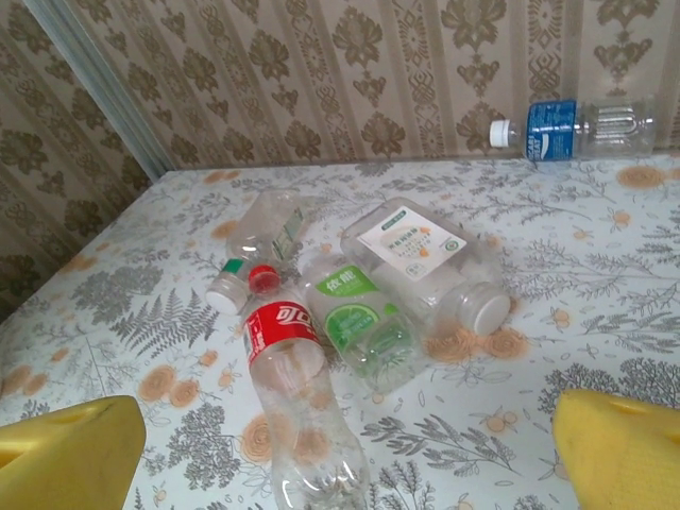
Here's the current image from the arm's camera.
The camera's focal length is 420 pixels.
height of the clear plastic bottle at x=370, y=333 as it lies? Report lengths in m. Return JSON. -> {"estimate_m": 0.057}
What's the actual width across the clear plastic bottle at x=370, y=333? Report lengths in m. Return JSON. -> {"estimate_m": 0.056}
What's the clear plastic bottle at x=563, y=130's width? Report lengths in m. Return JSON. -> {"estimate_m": 0.061}
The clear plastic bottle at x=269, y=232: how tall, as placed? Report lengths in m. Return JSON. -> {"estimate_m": 0.056}
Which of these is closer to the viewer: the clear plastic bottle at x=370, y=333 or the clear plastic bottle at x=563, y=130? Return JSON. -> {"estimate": "clear plastic bottle at x=370, y=333"}
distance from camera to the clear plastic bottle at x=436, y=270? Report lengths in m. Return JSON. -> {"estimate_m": 0.340}
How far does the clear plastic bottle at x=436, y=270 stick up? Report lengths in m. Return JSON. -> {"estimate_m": 0.054}
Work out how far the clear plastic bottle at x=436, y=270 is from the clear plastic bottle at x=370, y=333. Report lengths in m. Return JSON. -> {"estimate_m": 0.078}
